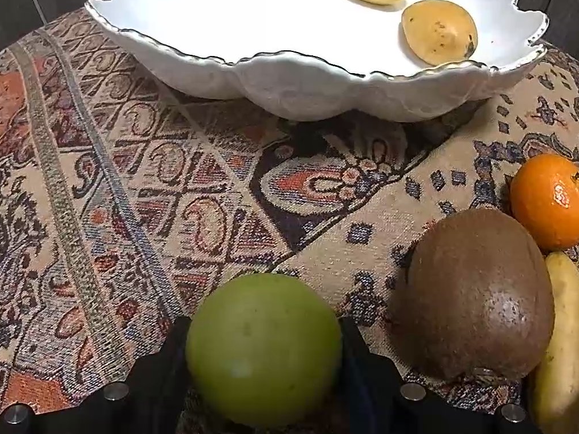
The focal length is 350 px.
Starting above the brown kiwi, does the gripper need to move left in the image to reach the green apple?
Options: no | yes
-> yes
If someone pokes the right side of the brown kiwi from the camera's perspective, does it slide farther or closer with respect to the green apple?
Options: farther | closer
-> closer
